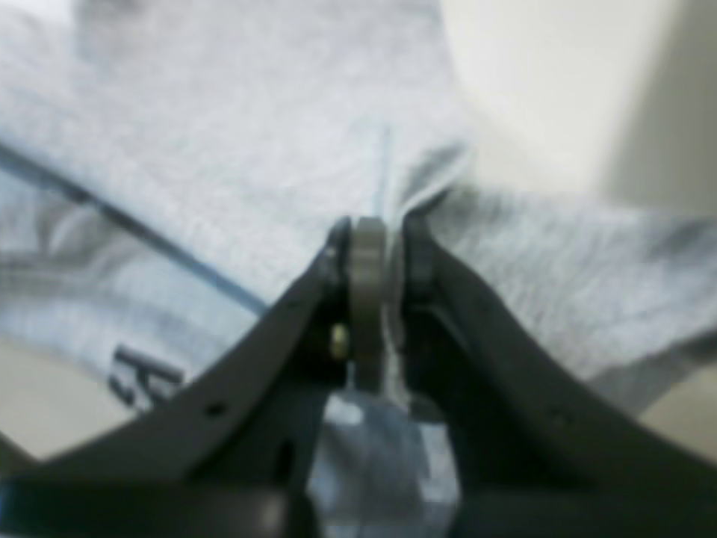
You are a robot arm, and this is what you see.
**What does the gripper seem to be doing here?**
It seems to be pinching a fold of fabric, perhaps to move or fold it.

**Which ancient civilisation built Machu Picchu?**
The Inca

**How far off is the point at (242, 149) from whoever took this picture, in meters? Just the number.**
0.155

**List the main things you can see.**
Grey-blue fabric, dark gripper fingers, a pale surface

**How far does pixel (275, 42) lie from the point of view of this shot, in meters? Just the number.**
0.151

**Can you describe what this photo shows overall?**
A blurry close-up shows pale grey-blue fabric lying in folds on a light surface. Dark gripper fingers reach in from the bottom and meet around a raised fold of the cloth. A small dark marking can be seen on the fabric at the lower left.

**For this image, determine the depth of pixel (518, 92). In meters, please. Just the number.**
0.142

